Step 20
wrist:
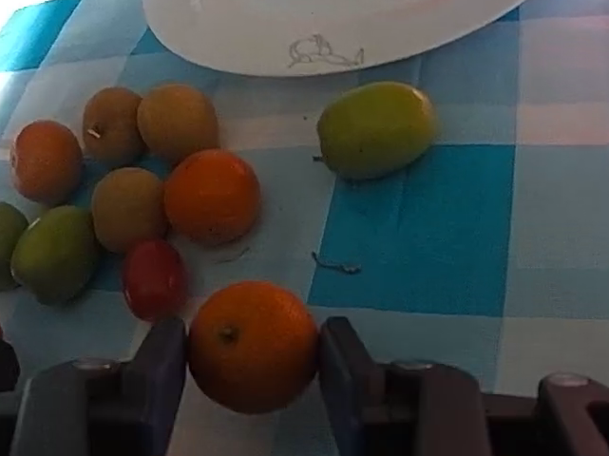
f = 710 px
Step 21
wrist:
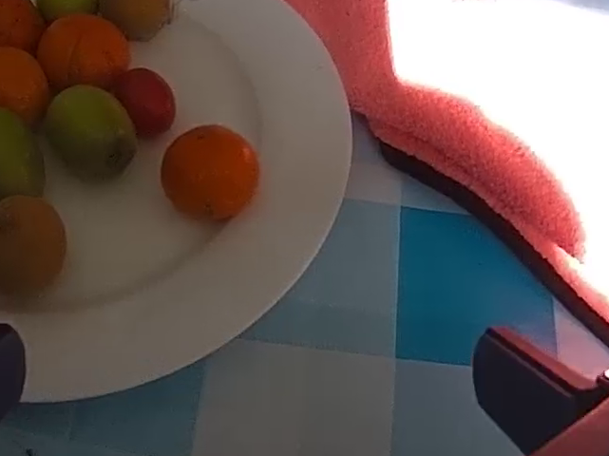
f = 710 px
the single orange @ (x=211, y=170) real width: 3.1cm.
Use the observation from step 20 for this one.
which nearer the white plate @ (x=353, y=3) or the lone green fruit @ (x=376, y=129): The lone green fruit.
